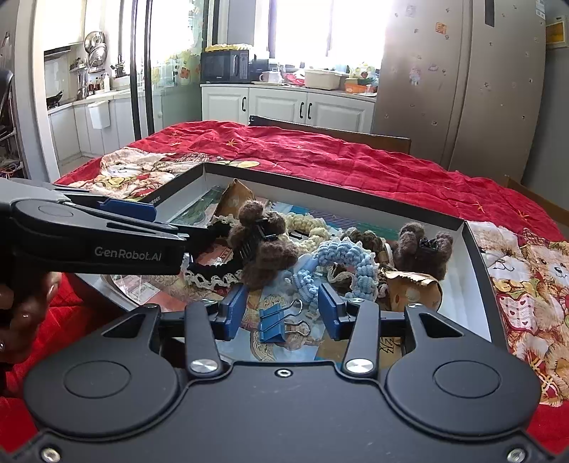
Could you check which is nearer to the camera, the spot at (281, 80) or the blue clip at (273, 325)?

The blue clip at (273, 325).

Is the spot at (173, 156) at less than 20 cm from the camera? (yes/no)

No.

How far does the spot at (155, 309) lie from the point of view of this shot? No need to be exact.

~8 cm.

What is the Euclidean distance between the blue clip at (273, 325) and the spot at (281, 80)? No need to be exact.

~191 cm.

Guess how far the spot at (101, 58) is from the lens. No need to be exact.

~244 cm.

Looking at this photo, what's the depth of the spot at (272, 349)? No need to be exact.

~15 cm.

